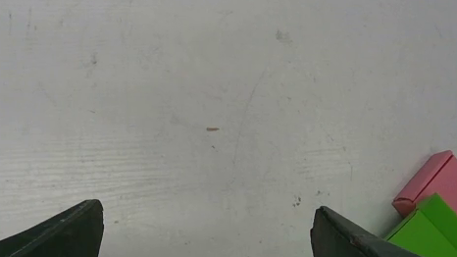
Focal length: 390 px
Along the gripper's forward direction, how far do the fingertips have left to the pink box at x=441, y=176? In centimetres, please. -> 17.7cm
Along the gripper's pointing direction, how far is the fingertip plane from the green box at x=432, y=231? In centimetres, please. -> 12.1cm
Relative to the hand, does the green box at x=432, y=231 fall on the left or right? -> right
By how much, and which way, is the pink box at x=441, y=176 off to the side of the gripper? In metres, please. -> right: 0.243m
